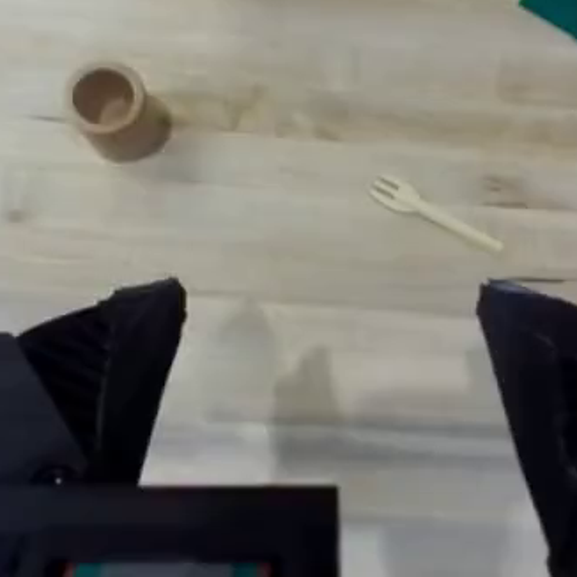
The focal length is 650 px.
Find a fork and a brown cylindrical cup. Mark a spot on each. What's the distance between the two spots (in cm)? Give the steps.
Fork: pixel (393, 193), depth: about 51.1 cm
Brown cylindrical cup: pixel (117, 115), depth: about 49.8 cm
Difference in the image plane: about 22.1 cm
Depth difference = 51.1 - 49.8 = 1.3 cm
Distance = sqrt(difference in the image plane^2 + depth difference^2) = sqrt(22.1^2 + 1.3^2) = 22.1 cm
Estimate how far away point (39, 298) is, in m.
0.48
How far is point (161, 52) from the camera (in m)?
0.54
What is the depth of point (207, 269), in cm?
49.4
